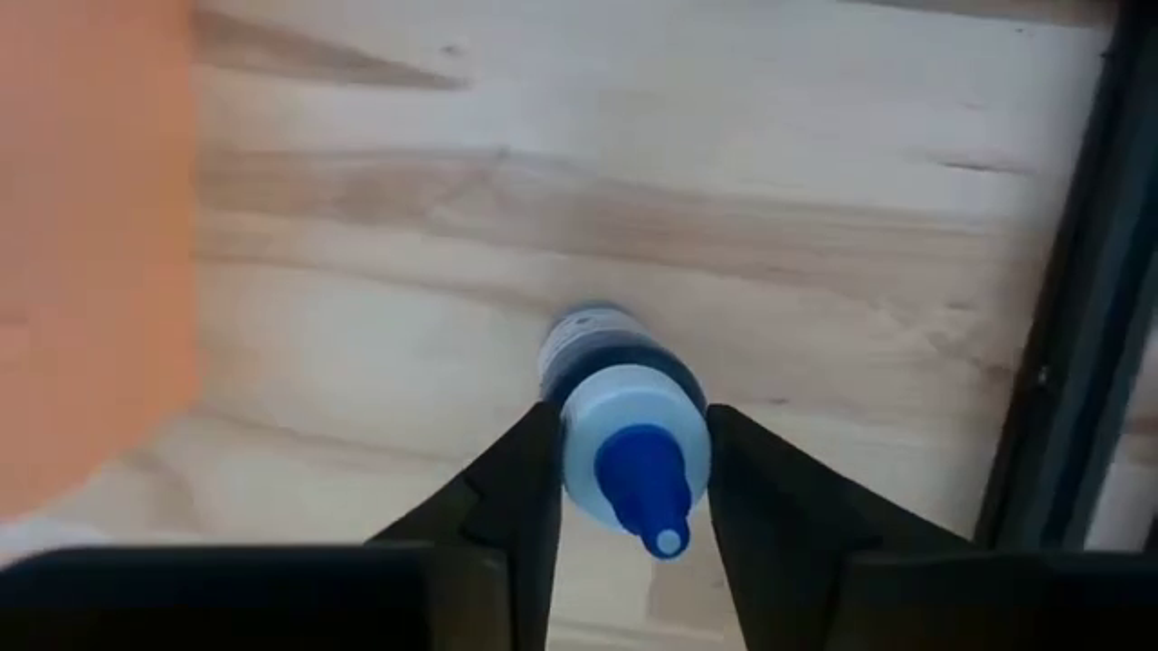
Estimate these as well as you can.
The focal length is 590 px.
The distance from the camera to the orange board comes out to 166 millimeters.
